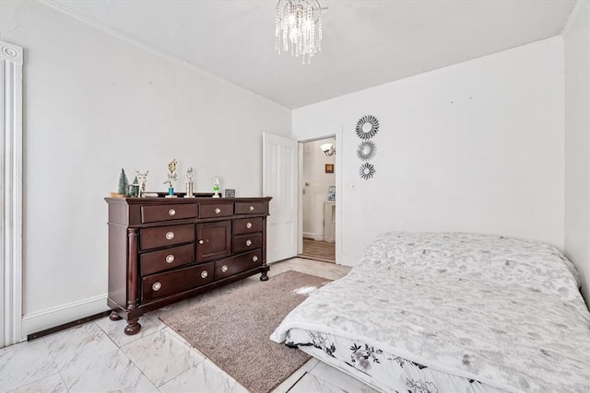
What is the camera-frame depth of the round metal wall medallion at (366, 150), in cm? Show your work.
Edge pixels: (366, 140), (366, 160)
True span across the line of sight ≈ 28.6 cm
Span in pixels = 160 − 140 = 20 px
Focal length ≈ 240 px
Depth = focal length × true span / span in pixels = 240 × 28.6 / 20 = 343.2 cm
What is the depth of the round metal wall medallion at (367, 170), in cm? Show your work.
Edge pixels: (367, 162), (367, 180)
True span across the line of sight ≈ 25.4 cm
Span in pixels = 180 − 162 = 18 px
Depth = focal length × true span / span in pixels = 240 × 25.4 / 18 = 338.7 cm
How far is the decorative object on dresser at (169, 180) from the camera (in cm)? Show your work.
Edge pixels: (173, 158), (168, 197)
True span across the line of sight ≈ 39.1 cm
Span in pixels = √((173 − 168)² + (197 − 158)²) = 39 px
Depth = focal length × true span / span in pixels = 240 × 39.1 / 39 = 240.6 cm
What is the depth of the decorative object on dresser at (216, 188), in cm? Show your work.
Edge pixels: (217, 176), (216, 197)
True span across the line of sight ≈ 25.2 cm
Span in pixels = √((217 − 216)² + (197 − 176)²) = 21 px
Depth = focal length × true span / span in pixels = 240 × 25.2 / 21 = 288.0 cm
